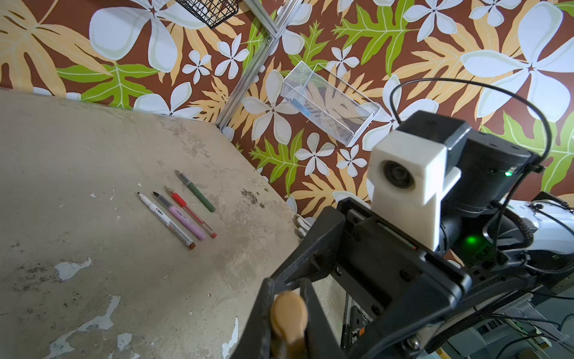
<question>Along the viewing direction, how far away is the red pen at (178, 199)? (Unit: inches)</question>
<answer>15.5 in.</answer>
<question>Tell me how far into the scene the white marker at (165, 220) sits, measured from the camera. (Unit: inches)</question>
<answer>13.5 in.</answer>
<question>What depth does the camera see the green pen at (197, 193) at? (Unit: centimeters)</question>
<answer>44.0 cm.</answer>
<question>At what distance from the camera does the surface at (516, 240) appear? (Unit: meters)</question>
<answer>0.209 m.</answer>
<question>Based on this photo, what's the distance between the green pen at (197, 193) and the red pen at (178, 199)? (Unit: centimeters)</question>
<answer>5.1 cm.</answer>
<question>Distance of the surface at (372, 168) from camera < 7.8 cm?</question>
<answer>No.</answer>
